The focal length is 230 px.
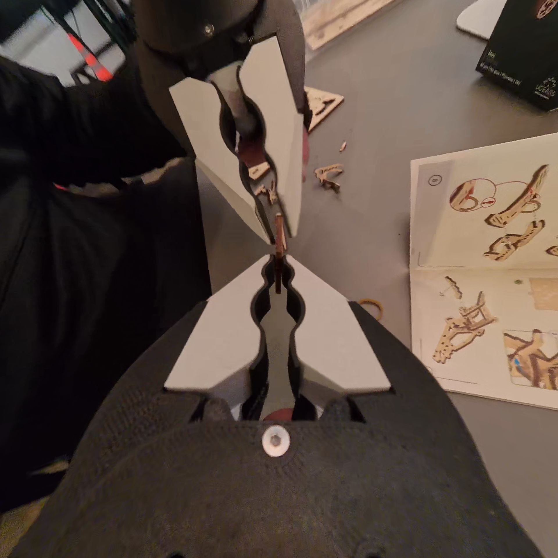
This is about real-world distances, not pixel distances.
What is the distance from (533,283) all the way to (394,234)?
96 mm

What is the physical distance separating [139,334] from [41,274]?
0.114m

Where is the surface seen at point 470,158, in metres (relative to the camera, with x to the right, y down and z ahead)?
(0.100, -0.063, 0.123)

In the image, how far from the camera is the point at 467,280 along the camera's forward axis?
172 millimetres

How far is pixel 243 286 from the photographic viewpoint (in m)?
0.102

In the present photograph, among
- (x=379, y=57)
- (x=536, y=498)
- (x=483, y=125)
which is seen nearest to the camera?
(x=536, y=498)

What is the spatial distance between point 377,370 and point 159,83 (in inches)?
7.02

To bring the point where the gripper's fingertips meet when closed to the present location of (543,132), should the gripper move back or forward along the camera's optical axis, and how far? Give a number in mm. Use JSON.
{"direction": "forward", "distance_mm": 44}

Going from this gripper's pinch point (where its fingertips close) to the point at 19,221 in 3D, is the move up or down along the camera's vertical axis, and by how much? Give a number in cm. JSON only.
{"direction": "up", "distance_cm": 3.5}

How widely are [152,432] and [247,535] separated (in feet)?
0.097

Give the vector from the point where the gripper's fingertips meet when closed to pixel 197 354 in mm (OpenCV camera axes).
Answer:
(-26, 38, -80)

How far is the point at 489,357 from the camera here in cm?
15.2

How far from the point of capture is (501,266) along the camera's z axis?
16.6 centimetres

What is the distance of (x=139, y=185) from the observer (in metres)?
0.390

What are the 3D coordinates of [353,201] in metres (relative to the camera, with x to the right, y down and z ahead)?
(0.078, -0.080, 0.244)

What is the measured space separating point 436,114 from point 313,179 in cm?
14.2

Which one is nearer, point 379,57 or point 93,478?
point 93,478

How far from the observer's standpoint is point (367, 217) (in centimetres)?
23.0

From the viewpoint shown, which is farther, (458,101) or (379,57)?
(379,57)

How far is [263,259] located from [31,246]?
22.4 centimetres

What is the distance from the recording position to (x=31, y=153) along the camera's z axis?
0.843ft

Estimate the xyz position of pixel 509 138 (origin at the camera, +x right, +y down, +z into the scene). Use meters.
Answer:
(0.203, -0.124, 0.206)

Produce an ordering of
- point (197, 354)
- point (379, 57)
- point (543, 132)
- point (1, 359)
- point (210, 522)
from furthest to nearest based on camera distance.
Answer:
point (379, 57)
point (543, 132)
point (1, 359)
point (197, 354)
point (210, 522)

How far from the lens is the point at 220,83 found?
0.146 metres

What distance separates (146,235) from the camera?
0.326 meters

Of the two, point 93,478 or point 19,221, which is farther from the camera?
point 19,221

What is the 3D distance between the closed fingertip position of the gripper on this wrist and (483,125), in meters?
0.242
